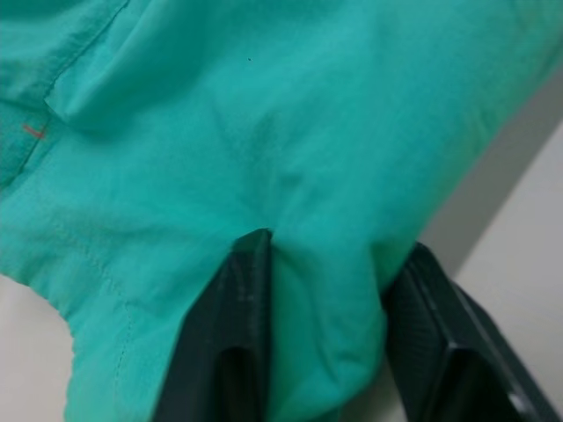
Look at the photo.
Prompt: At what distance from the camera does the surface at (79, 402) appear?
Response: 10.7 cm.

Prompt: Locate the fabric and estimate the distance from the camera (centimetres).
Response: (265, 158), 8.9 cm

